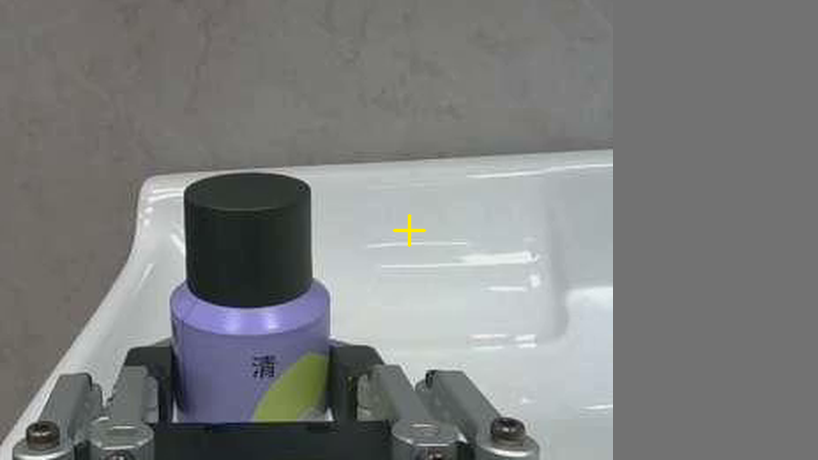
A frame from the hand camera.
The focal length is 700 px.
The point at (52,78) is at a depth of 387 millimeters.
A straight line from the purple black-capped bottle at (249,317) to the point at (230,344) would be 9 millimeters long.
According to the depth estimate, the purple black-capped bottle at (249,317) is 184 millimeters from the camera.
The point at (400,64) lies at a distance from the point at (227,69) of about 94 millimeters.
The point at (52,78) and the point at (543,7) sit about 270 millimeters from each other.
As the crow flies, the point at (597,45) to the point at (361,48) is 119 millimeters.
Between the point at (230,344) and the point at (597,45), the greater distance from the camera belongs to the point at (597,45).
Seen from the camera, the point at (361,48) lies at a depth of 376 millimeters.
